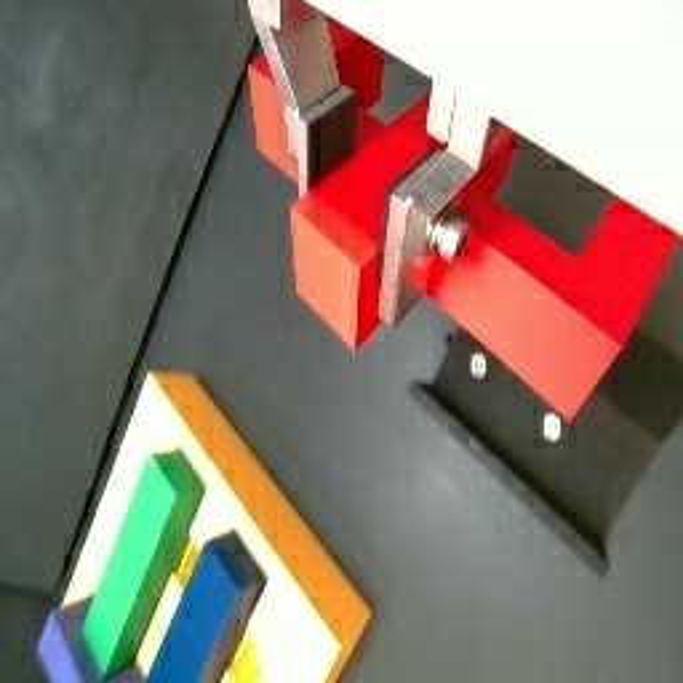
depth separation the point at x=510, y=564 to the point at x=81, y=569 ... 12.3 centimetres
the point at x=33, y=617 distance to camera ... 47.0 centimetres
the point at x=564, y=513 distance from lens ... 22.8 centimetres
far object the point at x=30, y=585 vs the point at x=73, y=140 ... the point at x=30, y=585
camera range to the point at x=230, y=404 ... 38.4 centimetres
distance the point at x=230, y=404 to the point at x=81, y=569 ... 18.4 centimetres
